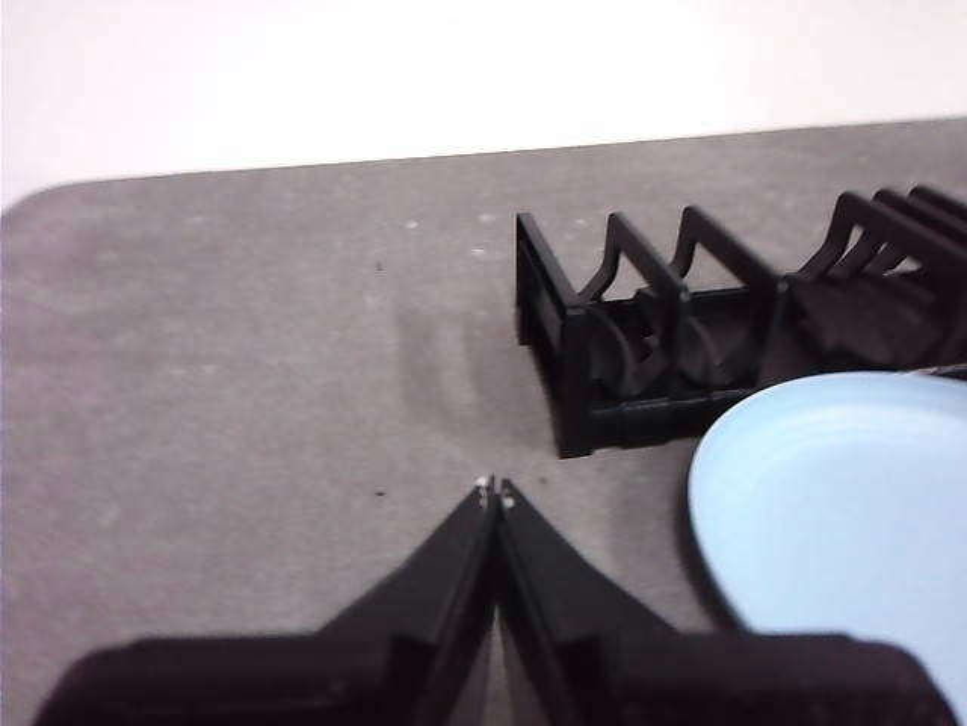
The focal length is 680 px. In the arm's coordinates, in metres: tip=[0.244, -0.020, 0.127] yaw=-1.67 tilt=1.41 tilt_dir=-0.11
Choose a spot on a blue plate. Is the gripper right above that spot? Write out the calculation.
Blue plate: at (839, 516)
Where the gripper would land: below the picture
Error right in the picture ≈ 0.143 m
Error up in the picture ≈ 0.124 m
Picture right, in the arm's axes = (cos(yaw), sin(yaw)) = (cos(-1.67), sin(-1.67)) = (-0.099, -0.995)
Picture up, in the arm's axes = (-sin(yaw), cos(yaw)) = (0.995, -0.099)
Move = error right × picture right + error up × picture up = 0.143 × (-0.099, -0.995) + 0.124 × (0.995, -0.099) = (0.109, -0.155) m
Target = tip + move = (0.244, -0.020) + (0.109, -0.155) = (0.353, -0.175) m
Distance to move = √(0.109² + (-0.155)²) = 0.189 m
Lined up (within 0.02 m)? 0.189 ≥ 0.02, so no
